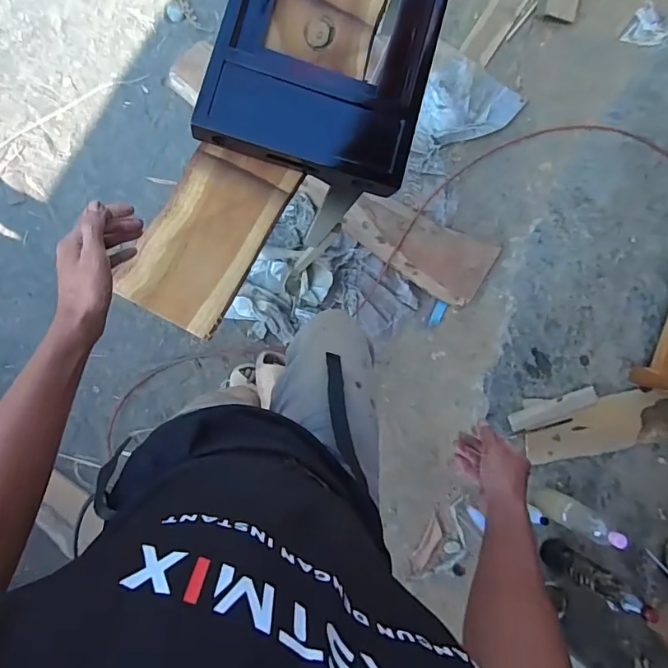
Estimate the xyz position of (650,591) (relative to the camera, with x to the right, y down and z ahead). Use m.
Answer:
(0.890, 0.729, 1.605)

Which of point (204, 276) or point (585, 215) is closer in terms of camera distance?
point (204, 276)

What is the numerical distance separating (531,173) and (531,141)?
5.22 inches

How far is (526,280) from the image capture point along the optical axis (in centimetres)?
156.0

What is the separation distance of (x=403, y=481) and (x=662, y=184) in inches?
49.20

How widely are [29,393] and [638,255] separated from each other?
1.740m

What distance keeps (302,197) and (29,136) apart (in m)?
0.837

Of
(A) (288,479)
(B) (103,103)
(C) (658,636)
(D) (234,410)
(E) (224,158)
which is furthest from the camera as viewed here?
(C) (658,636)

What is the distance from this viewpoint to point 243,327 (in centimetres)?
140.9

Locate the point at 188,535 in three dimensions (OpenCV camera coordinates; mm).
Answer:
(-80, 106, 254)

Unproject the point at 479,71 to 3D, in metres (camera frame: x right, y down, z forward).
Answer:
(0.471, -0.886, 1.571)

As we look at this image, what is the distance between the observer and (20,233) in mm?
1229

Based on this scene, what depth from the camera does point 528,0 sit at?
1580 mm

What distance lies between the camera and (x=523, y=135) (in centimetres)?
162.9

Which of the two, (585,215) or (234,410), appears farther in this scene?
(585,215)

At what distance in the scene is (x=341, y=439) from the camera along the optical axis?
60.2 centimetres

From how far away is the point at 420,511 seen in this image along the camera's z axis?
4.917 ft

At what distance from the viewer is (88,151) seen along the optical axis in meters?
1.282

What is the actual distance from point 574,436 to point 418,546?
0.565 m

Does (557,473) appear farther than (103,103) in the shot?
Yes

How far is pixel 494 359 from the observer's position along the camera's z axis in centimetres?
152.2

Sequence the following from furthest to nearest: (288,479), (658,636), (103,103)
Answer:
(658,636)
(103,103)
(288,479)

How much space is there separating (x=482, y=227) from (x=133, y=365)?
1.199 m
